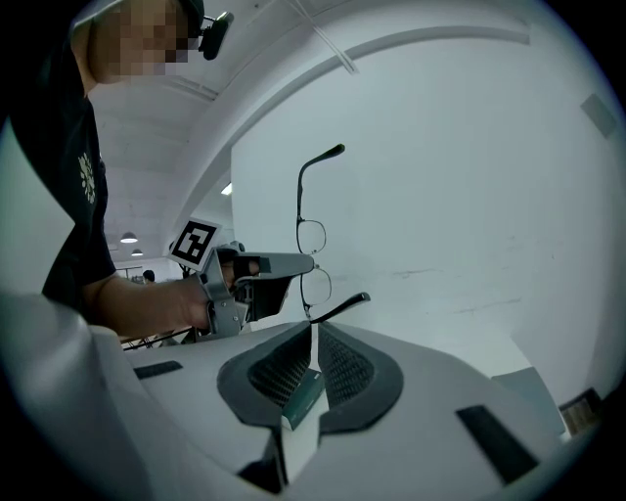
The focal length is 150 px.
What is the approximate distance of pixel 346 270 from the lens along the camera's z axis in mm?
568

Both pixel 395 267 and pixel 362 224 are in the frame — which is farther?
pixel 362 224

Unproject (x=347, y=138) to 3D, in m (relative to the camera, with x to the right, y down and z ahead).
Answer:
(0.138, -0.462, 0.527)

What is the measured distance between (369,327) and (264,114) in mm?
1413

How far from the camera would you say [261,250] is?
0.83 m

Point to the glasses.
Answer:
[299,236]

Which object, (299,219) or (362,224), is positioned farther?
(299,219)

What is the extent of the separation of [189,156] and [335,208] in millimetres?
2656

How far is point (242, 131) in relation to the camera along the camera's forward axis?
3.007 feet

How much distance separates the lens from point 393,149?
0.44 m

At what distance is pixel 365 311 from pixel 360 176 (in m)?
0.52

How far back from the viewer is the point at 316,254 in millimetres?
638

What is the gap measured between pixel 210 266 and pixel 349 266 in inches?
19.08

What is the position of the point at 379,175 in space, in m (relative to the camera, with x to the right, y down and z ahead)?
(0.233, -0.266, 0.479)

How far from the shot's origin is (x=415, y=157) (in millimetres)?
404

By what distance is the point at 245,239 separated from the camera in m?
0.92

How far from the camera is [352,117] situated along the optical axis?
0.50 m

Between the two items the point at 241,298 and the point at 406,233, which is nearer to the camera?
the point at 241,298
